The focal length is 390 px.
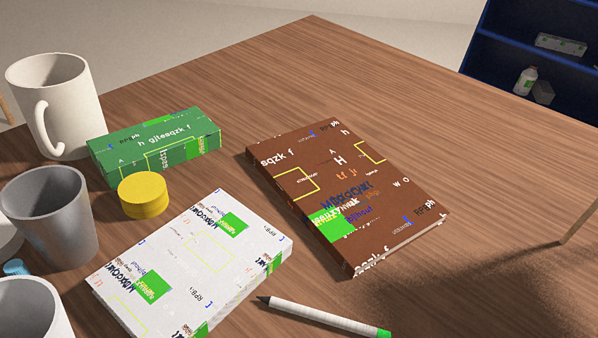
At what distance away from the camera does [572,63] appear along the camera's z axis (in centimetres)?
151.1

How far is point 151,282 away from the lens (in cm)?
37.3

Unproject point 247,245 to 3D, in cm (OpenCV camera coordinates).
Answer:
(-5.5, 8.2, 41.5)

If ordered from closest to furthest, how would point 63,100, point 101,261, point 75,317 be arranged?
point 75,317
point 101,261
point 63,100

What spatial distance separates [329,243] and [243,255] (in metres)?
0.099

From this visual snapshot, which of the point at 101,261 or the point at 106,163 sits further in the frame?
the point at 106,163

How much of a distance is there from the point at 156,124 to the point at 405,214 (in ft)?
1.174

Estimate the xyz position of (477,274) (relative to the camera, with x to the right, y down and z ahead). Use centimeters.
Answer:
(20.6, 12.1, 44.4)

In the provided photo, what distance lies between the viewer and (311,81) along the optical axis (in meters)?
0.735

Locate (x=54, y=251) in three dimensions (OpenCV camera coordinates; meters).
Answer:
(-0.235, 0.079, 0.371)

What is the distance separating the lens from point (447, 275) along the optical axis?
0.439 metres

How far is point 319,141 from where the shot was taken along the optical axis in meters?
0.572

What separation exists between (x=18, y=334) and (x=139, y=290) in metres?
0.095

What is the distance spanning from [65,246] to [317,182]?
0.952ft

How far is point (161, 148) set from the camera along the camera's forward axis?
0.506 metres

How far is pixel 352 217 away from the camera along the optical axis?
1.535ft

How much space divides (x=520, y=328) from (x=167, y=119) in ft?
1.652

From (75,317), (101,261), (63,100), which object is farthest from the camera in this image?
(63,100)

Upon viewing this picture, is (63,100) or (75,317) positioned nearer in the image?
(75,317)

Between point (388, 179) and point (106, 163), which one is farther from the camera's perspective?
point (388, 179)

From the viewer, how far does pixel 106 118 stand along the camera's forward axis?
0.594m

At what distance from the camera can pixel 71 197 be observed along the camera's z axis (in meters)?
0.402

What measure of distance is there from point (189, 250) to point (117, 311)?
86mm
